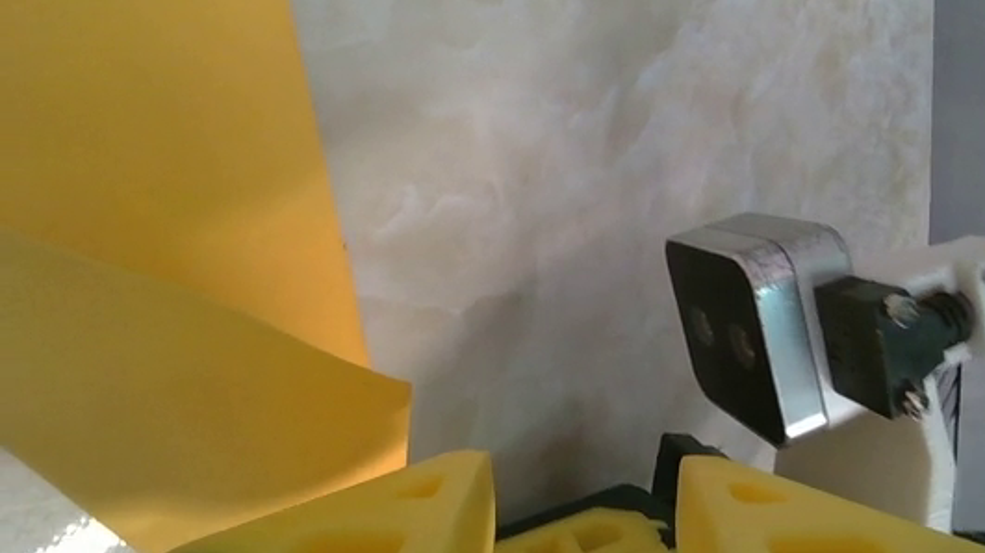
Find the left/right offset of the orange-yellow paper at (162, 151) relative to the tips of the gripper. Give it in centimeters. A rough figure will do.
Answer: left 6 cm
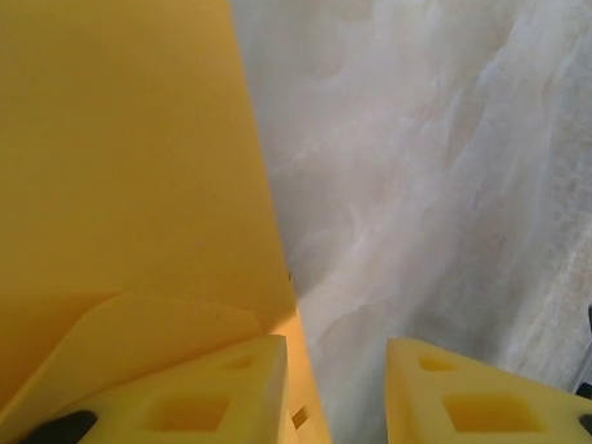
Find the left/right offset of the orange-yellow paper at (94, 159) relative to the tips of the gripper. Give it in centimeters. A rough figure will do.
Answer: left 3 cm
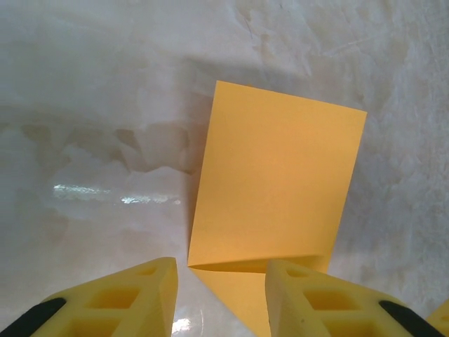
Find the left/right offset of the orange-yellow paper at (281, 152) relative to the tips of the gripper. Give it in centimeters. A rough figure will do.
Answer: right 3 cm
